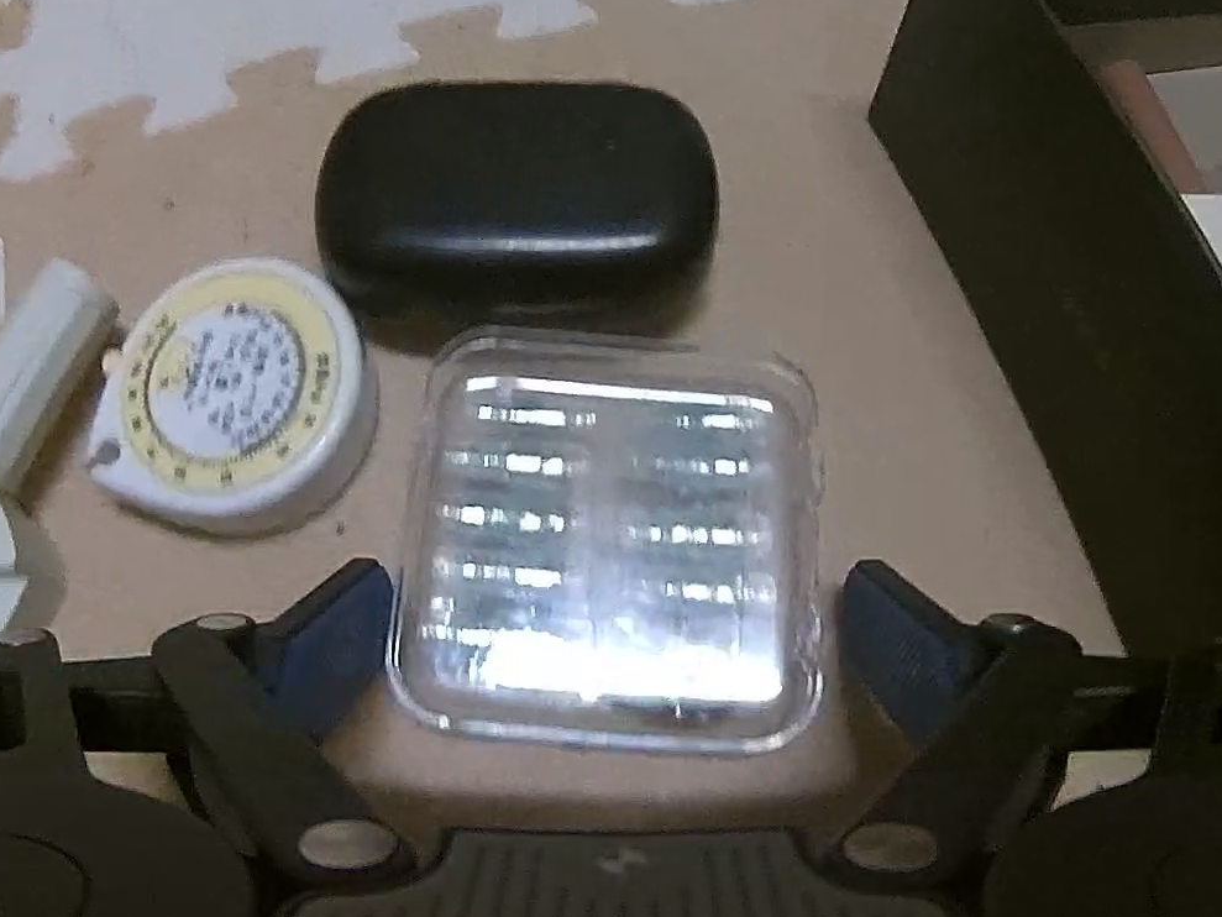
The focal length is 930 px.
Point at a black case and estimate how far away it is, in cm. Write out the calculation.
Pixel: (473, 199)
Edges: (316, 198), (717, 198)
Apparent span = 717 - 316 = 401 px
Actual span ≈ 7.7 cm
Depth = focal length × actual span / apparent span = 930 × 7.7 / 401 = 17.9 cm
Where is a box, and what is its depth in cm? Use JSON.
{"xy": [1215, 528], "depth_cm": 13.2}
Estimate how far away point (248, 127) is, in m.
0.210
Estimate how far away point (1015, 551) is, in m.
0.173
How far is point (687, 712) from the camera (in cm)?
13.3
